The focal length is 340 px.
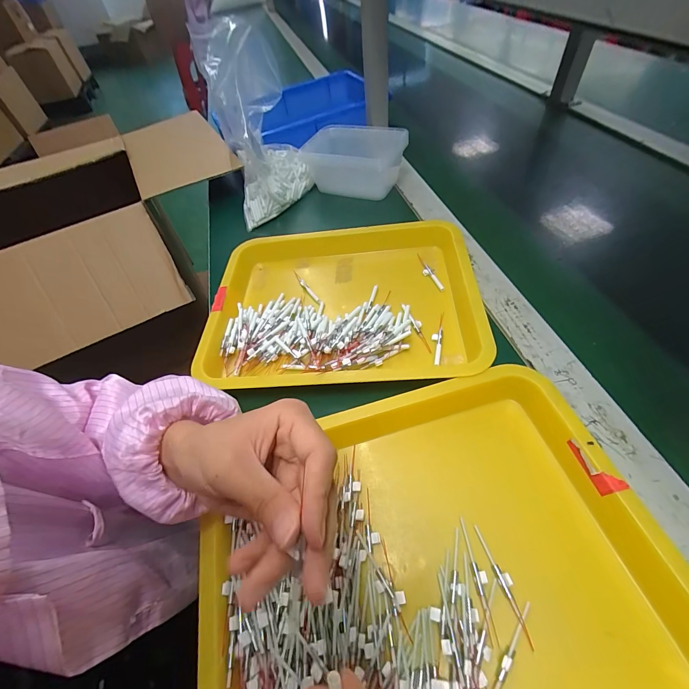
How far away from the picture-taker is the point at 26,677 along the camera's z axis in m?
0.178

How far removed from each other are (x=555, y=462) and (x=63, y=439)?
388mm

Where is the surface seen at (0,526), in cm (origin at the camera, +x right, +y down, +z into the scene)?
(-18.3, 9.7, 17.9)

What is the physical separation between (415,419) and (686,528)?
0.219 metres

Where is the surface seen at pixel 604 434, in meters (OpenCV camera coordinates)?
(0.238, 0.083, 0.308)

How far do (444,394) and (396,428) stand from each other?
5.7 cm

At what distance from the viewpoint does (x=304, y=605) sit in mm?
250

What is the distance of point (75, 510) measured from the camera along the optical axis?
260 millimetres

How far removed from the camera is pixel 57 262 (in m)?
0.570

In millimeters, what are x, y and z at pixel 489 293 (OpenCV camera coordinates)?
(185, -65, 430)

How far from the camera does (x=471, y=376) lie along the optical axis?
1.070ft

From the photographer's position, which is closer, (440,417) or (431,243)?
(440,417)

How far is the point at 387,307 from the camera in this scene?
0.428m

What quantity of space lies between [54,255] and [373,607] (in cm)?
69.2

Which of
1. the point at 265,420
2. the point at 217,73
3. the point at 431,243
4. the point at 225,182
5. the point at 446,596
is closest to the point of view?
the point at 265,420

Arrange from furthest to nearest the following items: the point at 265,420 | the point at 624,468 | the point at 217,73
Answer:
1. the point at 217,73
2. the point at 624,468
3. the point at 265,420

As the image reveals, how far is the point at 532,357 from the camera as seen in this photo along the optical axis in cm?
36.5

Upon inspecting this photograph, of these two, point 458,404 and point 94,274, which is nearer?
point 458,404

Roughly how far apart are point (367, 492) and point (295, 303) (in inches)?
10.03

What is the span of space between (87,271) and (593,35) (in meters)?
1.062

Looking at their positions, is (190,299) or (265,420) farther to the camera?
(190,299)

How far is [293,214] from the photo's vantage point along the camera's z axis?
62.9cm

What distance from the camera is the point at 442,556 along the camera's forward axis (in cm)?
26.6
